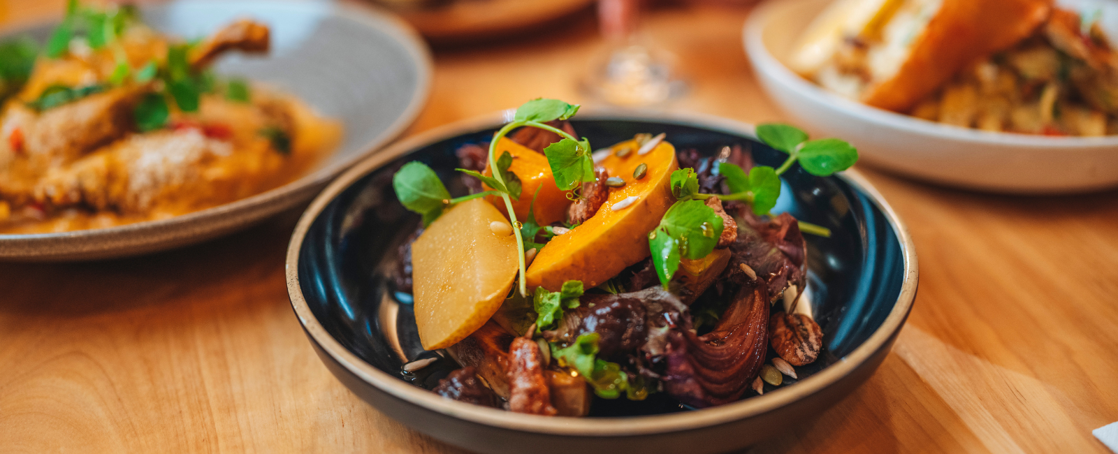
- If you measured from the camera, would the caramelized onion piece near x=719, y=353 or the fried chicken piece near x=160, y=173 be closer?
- the caramelized onion piece
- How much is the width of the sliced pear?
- 3.5 centimeters
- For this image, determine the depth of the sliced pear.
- 25.5 centimeters
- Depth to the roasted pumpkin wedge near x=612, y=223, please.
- 24.8 centimeters
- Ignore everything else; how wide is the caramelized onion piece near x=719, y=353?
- 3.0 centimeters
